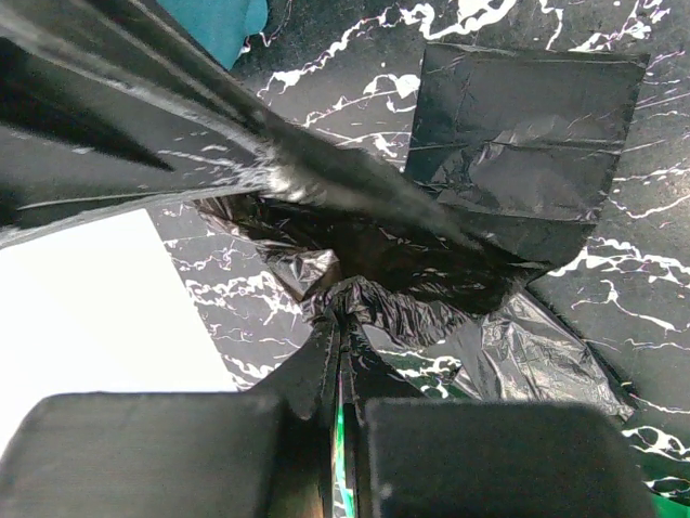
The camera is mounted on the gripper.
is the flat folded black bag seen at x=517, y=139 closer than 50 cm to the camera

Yes.

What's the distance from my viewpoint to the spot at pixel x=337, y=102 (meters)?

About 0.335 m from the camera.

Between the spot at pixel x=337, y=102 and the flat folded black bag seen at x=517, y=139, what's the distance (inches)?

It comes to 5.7 in.

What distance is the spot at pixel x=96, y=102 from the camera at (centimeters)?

Close to 9.2 cm.

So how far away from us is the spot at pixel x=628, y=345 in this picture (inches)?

11.4 in.

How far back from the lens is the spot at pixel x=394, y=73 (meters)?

Roughly 0.297 m.

